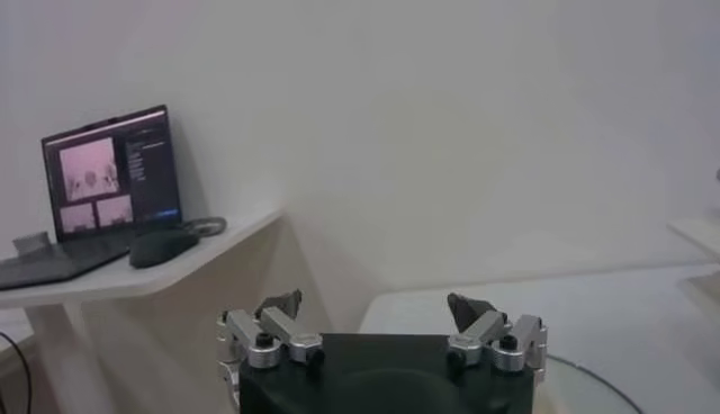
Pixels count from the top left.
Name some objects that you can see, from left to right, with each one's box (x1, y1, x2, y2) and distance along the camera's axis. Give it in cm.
- black laptop: [0, 106, 182, 290], 81.0 cm
- black computer mouse: [129, 230, 199, 269], 51.8 cm

